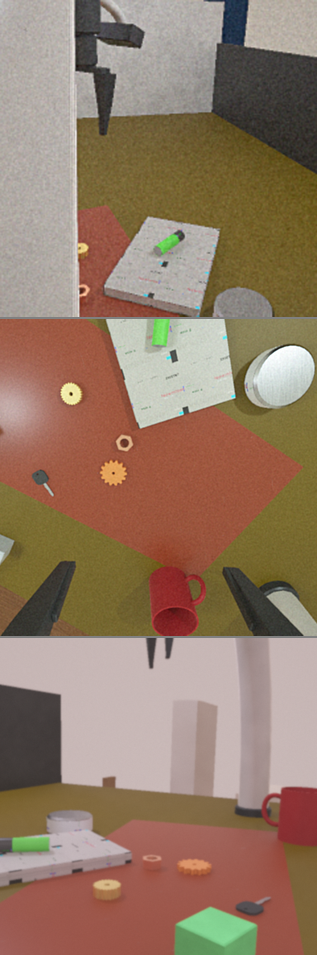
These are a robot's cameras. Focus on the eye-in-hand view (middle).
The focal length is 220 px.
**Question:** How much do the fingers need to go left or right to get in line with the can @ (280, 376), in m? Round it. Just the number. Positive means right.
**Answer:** +0.20

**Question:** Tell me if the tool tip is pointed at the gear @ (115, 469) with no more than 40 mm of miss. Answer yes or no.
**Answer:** No.

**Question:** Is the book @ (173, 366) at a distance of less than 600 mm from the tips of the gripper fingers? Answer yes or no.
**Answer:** Yes.

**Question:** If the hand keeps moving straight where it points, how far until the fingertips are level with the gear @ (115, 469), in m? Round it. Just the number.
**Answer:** 0.28

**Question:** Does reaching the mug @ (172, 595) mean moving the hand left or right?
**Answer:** right

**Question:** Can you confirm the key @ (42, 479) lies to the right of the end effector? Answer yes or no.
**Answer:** No.

